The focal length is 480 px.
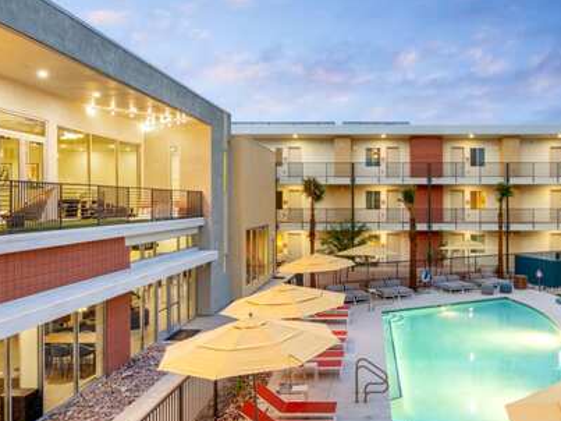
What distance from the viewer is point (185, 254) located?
58.3 feet

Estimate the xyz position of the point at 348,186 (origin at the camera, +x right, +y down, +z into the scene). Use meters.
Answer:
(4.73, -1.71, 33.92)

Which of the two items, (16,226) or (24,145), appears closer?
(16,226)

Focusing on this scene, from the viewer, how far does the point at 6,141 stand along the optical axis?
1290 centimetres

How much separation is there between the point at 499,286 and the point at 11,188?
23470mm

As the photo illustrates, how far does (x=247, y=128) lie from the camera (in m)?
34.3

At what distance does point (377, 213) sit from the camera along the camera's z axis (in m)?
33.5

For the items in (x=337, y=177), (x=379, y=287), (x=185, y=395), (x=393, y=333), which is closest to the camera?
(x=185, y=395)

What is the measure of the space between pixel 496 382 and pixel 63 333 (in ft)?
37.8

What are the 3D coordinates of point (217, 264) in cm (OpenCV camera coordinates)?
(-259, 220, 1999)

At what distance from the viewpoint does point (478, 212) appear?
1311 inches

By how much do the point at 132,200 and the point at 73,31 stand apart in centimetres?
941

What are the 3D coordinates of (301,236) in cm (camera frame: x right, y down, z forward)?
(143, 178, 3390)

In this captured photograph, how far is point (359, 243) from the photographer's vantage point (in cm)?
2808

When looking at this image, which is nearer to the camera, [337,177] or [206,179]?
[206,179]

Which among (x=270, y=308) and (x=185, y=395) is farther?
(x=270, y=308)

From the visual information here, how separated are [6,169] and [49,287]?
182 inches

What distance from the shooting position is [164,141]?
1986 cm

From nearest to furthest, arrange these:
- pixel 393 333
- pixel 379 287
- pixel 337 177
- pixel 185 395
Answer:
pixel 185 395 → pixel 393 333 → pixel 379 287 → pixel 337 177

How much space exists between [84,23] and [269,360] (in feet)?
28.2

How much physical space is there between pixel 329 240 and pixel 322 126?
9.26 metres

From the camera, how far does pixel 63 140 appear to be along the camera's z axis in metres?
15.4

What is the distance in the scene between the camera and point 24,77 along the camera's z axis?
486 inches
